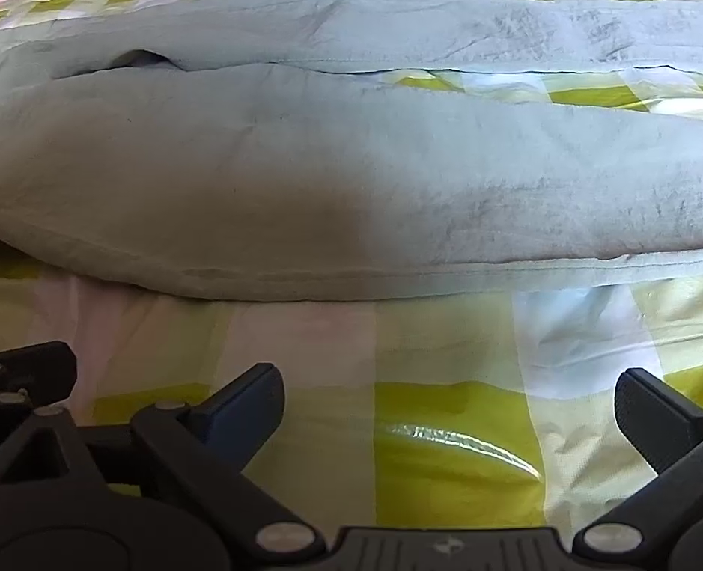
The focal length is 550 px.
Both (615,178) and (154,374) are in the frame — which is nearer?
(154,374)

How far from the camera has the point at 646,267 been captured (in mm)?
209

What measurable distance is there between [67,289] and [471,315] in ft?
0.578

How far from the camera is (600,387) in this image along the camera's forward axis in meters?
0.182

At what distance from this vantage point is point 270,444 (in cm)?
17.5

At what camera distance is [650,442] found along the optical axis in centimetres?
10.3

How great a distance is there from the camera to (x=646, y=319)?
0.654ft

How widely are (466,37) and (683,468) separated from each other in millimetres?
390

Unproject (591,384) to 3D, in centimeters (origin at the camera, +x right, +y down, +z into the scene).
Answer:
(8.4, 3.6, 18.3)

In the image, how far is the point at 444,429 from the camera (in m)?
0.174

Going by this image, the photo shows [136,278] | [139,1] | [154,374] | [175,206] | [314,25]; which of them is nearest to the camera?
[154,374]

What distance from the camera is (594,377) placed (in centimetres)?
18.5

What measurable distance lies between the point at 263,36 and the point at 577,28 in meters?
0.252

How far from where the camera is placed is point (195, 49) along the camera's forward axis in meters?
0.336

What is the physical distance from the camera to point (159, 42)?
34.3cm

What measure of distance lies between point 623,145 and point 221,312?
230 millimetres

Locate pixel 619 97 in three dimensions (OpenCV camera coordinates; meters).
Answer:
(0.170, -0.121, 0.314)

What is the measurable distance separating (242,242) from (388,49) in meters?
0.207

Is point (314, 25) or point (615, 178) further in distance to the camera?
point (314, 25)

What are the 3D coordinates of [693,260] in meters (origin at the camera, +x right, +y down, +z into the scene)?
(0.145, -0.009, 0.207)

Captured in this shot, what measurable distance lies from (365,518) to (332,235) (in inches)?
4.92

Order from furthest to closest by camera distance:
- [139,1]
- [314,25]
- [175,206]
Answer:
[139,1] → [314,25] → [175,206]

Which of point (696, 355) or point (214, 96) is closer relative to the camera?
point (696, 355)
